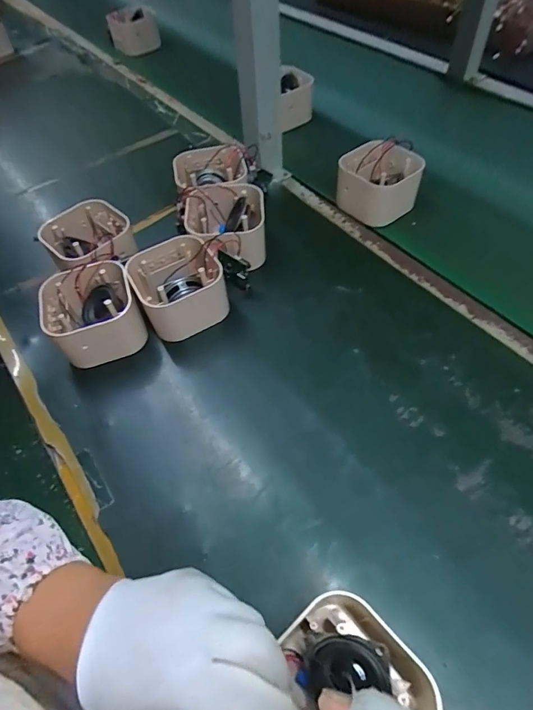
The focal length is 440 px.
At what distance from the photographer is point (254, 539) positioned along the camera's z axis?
0.352 meters

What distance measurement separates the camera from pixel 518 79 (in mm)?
793

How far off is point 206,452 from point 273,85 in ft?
1.524

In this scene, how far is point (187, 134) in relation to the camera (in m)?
0.700

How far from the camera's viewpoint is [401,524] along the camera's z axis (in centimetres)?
34.9

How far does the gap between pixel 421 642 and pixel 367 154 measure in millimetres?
519

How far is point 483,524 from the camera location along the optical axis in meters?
0.344

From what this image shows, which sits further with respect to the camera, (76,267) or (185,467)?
(76,267)

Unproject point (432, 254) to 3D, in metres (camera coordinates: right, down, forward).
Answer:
(0.223, -0.135, 0.587)

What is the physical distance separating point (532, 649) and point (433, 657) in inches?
2.62

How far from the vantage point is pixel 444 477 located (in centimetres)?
36.7

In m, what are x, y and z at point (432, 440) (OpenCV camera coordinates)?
(0.147, 0.076, 0.387)

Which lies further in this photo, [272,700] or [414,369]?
[414,369]

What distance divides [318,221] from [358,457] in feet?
1.010

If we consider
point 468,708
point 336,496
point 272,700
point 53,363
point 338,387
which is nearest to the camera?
point 272,700

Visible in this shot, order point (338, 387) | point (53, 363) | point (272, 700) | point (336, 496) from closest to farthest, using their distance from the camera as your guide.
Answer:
point (272, 700) → point (336, 496) → point (338, 387) → point (53, 363)

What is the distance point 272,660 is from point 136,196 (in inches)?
31.40

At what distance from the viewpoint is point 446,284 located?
1.593 ft

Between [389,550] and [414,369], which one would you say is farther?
[414,369]

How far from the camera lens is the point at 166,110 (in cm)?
75.4

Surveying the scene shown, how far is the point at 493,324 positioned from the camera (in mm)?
451

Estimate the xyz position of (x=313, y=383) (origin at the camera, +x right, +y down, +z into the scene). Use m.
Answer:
(0.046, 0.028, 0.430)

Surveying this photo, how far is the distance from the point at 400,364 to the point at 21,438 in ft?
3.617
